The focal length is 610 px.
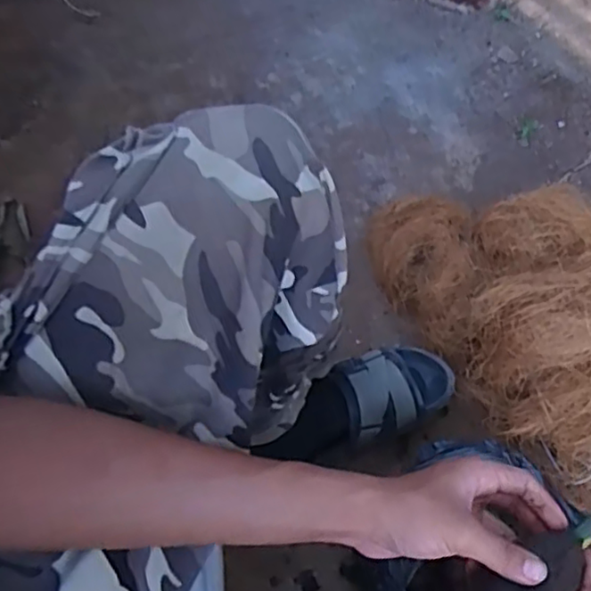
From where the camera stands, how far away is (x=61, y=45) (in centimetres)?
113.4

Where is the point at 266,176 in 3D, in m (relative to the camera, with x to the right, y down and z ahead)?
(-0.015, -0.074, 0.387)

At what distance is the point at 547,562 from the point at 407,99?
32.85 inches

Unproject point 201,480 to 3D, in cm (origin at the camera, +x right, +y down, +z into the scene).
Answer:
(-4.9, 10.7, 39.0)

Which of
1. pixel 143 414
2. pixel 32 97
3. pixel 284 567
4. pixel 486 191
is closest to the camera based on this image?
pixel 143 414

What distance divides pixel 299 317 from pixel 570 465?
1.515ft

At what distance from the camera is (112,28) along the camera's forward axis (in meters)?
1.166

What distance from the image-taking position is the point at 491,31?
3.543ft

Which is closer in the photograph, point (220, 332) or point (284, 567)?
point (220, 332)

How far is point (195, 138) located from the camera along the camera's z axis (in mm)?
400

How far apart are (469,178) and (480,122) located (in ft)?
0.406

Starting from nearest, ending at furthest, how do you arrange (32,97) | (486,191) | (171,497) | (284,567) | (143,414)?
(171,497) → (143,414) → (284,567) → (486,191) → (32,97)

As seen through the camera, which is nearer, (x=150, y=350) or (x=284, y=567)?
(x=150, y=350)

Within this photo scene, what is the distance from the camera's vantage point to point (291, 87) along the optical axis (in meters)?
1.060

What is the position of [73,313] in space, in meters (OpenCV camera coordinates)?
(-0.124, 0.008, 0.404)

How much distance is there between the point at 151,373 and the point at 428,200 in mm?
547

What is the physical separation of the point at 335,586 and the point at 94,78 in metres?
0.892

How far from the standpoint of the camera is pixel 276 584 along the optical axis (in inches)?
28.15

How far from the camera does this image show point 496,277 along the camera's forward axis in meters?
0.681

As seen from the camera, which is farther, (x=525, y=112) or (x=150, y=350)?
(x=525, y=112)

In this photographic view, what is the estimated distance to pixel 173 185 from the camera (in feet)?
1.293

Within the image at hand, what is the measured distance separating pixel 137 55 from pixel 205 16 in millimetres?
143

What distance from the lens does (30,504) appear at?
1.209ft
